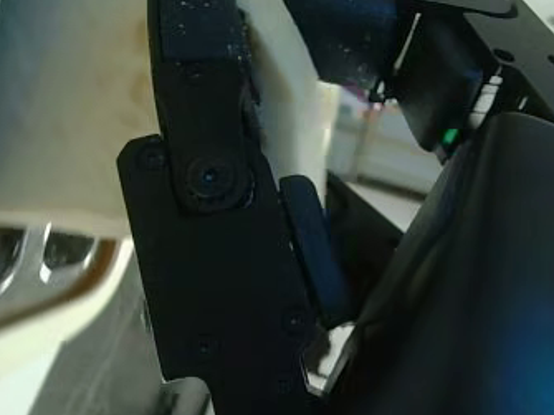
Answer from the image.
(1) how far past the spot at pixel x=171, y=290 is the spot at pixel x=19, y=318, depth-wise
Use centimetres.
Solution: 8.8 cm
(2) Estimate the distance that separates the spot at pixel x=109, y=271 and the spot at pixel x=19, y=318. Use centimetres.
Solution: 6.1 cm
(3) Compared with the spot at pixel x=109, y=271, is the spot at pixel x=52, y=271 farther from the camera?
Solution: no
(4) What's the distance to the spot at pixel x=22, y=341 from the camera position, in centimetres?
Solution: 16.5 cm
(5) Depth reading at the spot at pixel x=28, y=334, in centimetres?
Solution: 16.8 cm
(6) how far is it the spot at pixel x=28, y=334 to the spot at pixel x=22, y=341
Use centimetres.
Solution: 0.3 cm
